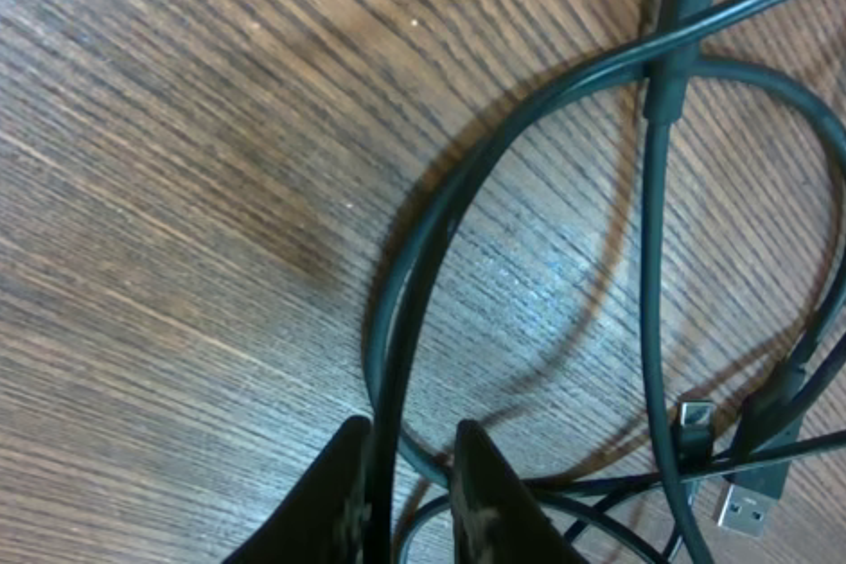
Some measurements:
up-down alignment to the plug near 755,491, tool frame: Down: 7.3cm
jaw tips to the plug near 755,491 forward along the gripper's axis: 5.4cm
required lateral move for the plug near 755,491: Right
